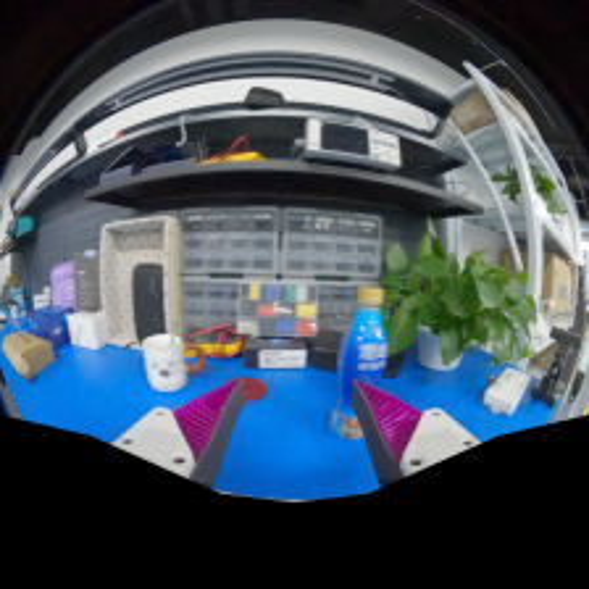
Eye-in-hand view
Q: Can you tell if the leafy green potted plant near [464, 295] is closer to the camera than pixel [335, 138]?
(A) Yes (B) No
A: A
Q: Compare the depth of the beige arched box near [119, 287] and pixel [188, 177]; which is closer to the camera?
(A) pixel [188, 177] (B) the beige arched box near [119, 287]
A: A
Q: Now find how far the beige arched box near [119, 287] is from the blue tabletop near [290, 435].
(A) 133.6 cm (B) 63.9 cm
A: B
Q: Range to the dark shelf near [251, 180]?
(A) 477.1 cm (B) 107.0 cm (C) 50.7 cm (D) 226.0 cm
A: C
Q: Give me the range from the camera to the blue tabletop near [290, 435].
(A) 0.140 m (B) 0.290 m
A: B
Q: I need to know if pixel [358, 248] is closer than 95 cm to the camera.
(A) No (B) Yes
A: B
